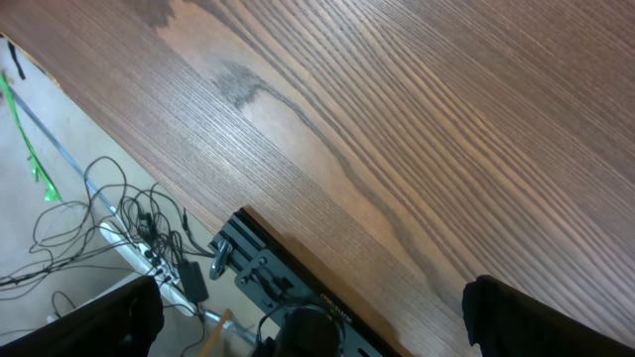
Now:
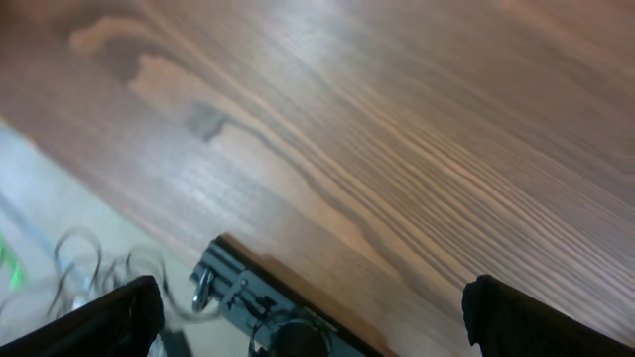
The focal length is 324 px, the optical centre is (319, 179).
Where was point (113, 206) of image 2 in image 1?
[136, 160]
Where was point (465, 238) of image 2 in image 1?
[506, 253]
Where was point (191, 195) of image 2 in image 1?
[217, 161]
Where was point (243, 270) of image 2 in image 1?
[263, 248]
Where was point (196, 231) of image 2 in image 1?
[219, 199]
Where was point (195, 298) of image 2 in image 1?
[213, 267]
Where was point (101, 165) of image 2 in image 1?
[126, 115]
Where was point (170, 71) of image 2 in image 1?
[204, 21]
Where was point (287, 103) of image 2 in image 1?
[331, 76]
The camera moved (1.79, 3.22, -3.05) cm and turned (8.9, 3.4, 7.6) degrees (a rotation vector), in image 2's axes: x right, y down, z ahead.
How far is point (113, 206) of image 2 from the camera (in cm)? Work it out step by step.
In image 1: (136, 160)
Lens distortion: small
Corrected for the turn = (136, 160) rotated by (-8.9, -3.4, -7.6) degrees = (110, 237)
Shift in y = 237 − 206 = 31 px
Pixels from centre = 237 − 179 = 58 px
Depth = (focal length × move down − pixels from centre × move ahead) ÷ shift = (324 × 3.22 − 58 × (-3.05)) ÷ 31 = (1043.28 − (-176.9)) ÷ 31 = 1220.18 ÷ 31 = 39.4 cm
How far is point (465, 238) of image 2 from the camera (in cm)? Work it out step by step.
In image 1: (506, 253)
Lens distortion: small
Corrected for the turn = (506, 253) rotated by (-8.9, -3.4, -7.6) degrees = (500, 280)
Shift in y = 280 − 238 = 42 px
Pixels from centre = 280 − 179 = 101 px
Depth = (focal length × move down − pixels from centre × move ahead) ÷ shift = (324 × 3.22 − 101 × (-3.05)) ÷ 42 = (1043.28 − (-308.05)) ÷ 42 = 1351.33 ÷ 42 = 32.2 cm
